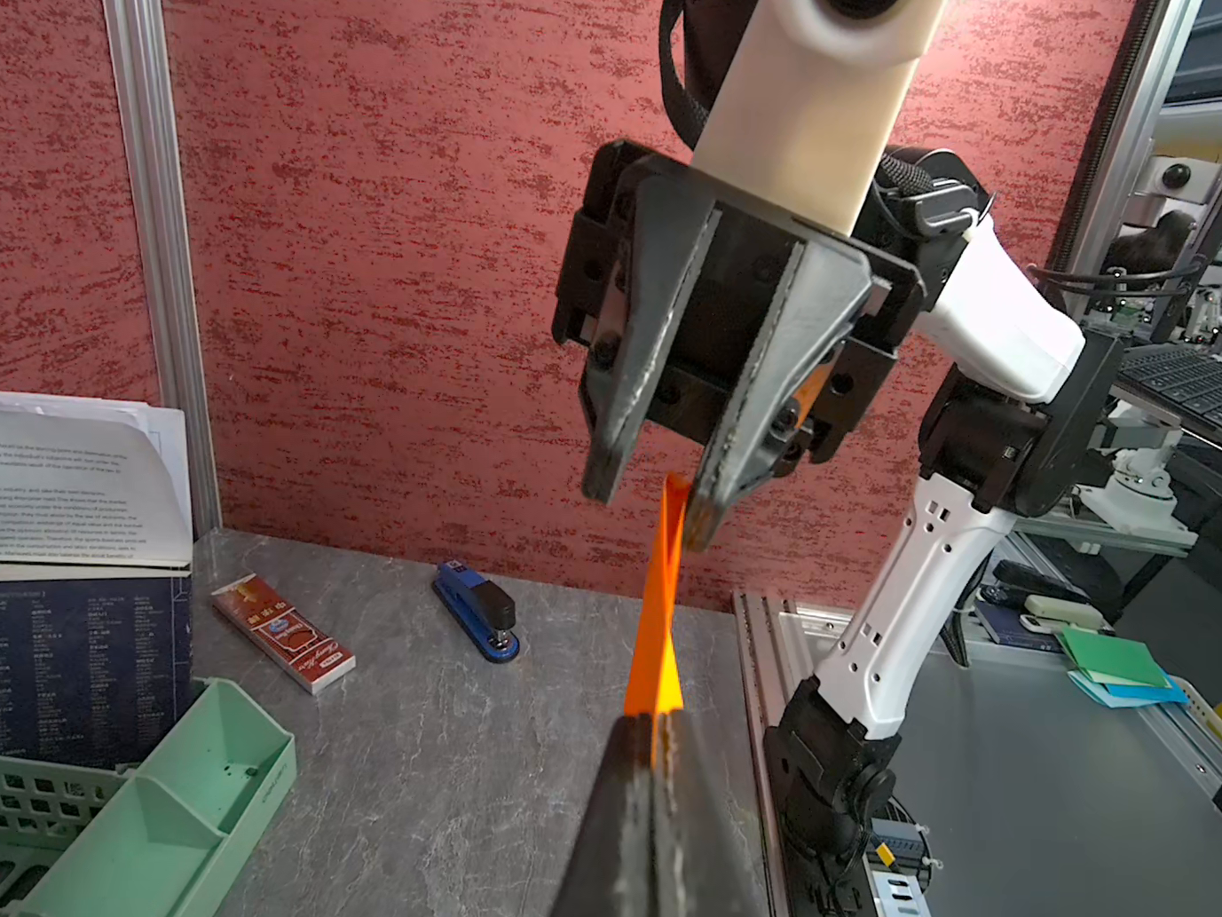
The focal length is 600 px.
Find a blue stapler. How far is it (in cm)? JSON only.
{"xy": [480, 612], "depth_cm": 68.5}
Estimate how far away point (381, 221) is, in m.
0.690
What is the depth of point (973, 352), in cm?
34.9
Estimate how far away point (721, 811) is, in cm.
7.3
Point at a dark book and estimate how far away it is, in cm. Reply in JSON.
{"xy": [80, 657], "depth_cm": 44.5}
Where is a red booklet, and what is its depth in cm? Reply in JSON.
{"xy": [284, 632], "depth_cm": 64.6}
